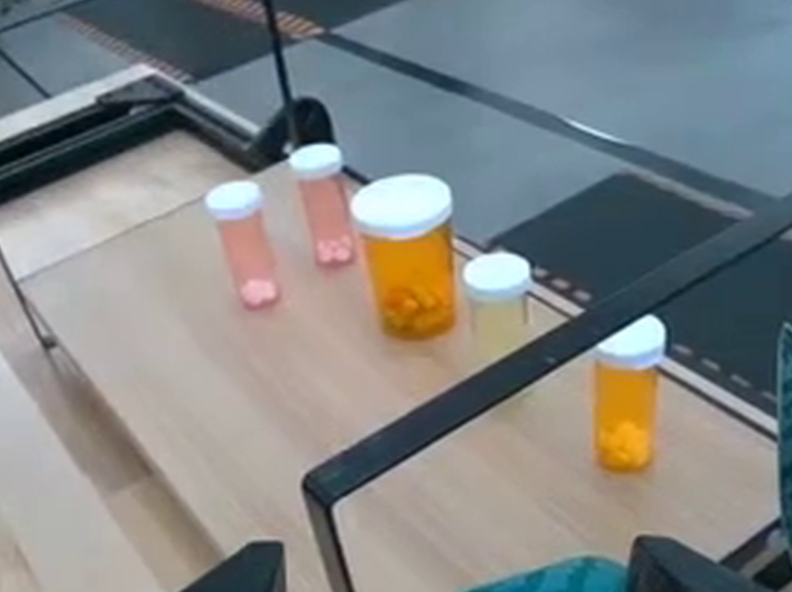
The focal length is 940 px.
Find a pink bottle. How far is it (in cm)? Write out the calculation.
Location: (319, 157)
Endpoints: (312, 144), (344, 264)
Size in the image = √((344 − 312)² + (264 − 144)²) = 124 px
Actual size ≈ 6.5 cm
Distance from the camera = focal length × actual size / size in the image = 940 × 6.5 / 124 = 49.3 cm
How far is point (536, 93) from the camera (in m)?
2.781
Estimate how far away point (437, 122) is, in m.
2.734
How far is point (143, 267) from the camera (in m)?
0.541
